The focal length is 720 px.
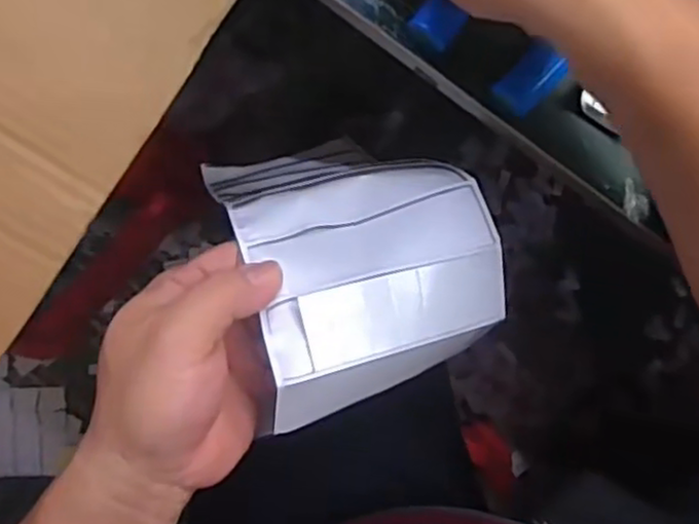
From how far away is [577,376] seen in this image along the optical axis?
106.3 cm

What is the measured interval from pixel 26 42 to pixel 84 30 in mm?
25

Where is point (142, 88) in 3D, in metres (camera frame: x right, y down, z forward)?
(-0.096, -0.080, 0.334)

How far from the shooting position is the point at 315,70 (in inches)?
41.17

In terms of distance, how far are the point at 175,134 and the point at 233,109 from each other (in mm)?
92

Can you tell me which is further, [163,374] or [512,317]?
[512,317]

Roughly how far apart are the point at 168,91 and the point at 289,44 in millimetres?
721

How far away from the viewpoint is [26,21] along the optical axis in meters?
0.310

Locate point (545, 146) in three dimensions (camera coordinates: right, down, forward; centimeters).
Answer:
(10.2, -6.0, 37.6)

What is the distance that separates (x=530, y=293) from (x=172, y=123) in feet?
1.896

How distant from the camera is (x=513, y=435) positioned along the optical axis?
1085mm

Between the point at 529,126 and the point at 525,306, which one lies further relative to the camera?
the point at 525,306

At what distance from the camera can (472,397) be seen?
1083 millimetres

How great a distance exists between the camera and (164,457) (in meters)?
0.325

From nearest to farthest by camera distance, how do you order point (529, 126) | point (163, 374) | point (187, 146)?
point (163, 374)
point (529, 126)
point (187, 146)

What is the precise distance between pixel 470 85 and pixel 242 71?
728 millimetres

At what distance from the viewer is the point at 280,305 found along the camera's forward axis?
1.102 ft

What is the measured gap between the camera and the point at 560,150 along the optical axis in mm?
376

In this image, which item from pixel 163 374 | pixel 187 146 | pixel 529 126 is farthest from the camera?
pixel 187 146

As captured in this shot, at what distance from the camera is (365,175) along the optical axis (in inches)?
15.63

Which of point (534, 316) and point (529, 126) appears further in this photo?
point (534, 316)

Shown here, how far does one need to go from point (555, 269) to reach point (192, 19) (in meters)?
0.834

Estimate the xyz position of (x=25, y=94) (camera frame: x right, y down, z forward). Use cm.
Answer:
(-14.2, -7.4, 31.8)
